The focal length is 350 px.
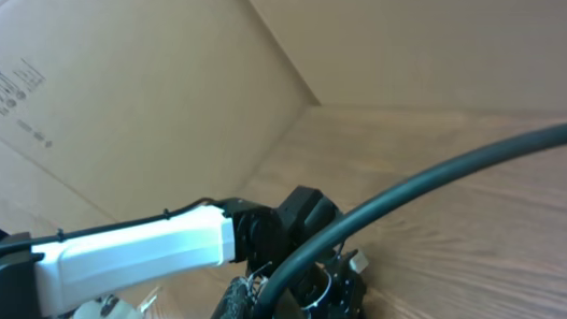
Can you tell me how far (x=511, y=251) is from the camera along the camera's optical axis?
460mm

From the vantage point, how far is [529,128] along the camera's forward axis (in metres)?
0.567

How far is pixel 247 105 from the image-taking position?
102.2 cm

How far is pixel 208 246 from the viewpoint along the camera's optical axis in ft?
1.188

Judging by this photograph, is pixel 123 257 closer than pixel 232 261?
Yes

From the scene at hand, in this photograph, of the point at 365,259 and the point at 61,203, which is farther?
the point at 61,203

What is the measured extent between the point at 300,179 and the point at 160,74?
1.455 feet

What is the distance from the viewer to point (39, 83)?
0.737m

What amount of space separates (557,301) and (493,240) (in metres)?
0.102

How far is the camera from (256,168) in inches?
41.01

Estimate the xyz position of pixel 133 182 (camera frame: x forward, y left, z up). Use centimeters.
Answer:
(86.9, 38.1, -5.8)

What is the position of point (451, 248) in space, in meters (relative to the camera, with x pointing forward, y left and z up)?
(0.511, -0.243, -0.130)

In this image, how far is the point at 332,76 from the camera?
0.895 m

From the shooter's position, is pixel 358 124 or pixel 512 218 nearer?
pixel 512 218

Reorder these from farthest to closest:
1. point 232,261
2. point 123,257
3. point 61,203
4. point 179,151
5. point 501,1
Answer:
point 179,151, point 61,203, point 501,1, point 232,261, point 123,257

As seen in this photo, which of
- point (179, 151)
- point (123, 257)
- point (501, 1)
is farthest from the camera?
point (179, 151)

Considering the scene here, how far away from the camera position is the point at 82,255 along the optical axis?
295 mm

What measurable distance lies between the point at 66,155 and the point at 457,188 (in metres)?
0.811

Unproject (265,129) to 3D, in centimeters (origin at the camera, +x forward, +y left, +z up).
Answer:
(106.3, 5.7, 9.1)

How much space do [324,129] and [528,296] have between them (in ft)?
2.014

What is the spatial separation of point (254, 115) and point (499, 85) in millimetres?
629

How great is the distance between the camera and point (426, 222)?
0.565m
